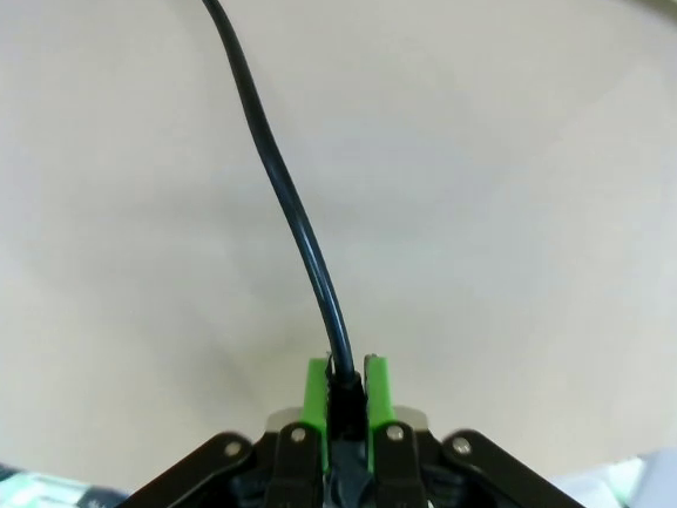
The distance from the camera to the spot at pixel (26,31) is 7.7 inches.
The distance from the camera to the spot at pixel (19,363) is 8.6 inches.
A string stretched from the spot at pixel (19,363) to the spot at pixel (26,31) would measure 8.7 inches.
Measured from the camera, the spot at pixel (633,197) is 10.3 inches away.
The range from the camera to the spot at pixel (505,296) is 10.0 inches.
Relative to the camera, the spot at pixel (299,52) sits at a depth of 8.8 inches.
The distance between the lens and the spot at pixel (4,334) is 8.5 inches.
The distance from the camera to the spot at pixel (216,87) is 8.7 inches.
